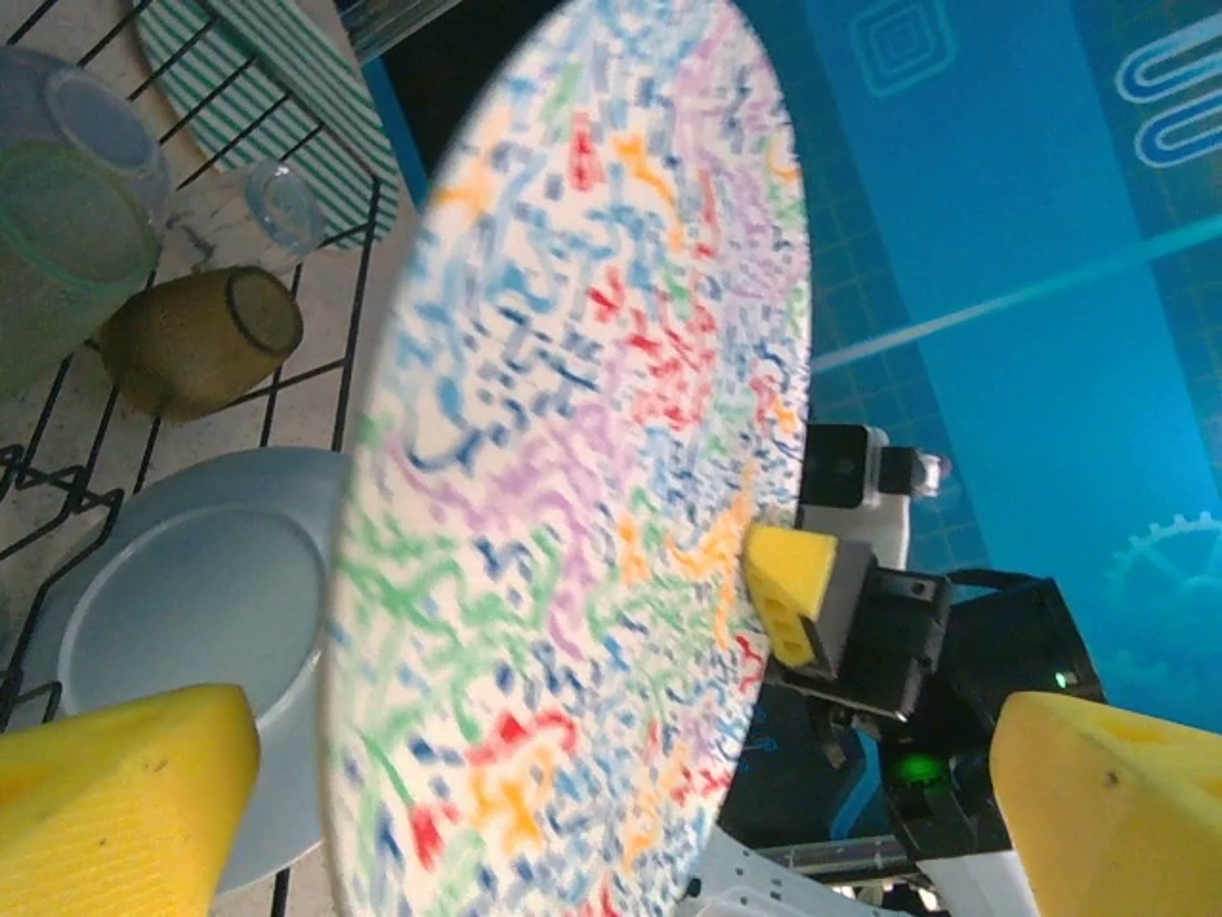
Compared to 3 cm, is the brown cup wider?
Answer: yes
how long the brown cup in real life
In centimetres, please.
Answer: 9.8 cm
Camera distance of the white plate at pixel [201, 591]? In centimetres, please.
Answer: 30.9 cm
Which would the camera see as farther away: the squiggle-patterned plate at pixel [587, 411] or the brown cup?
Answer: the brown cup
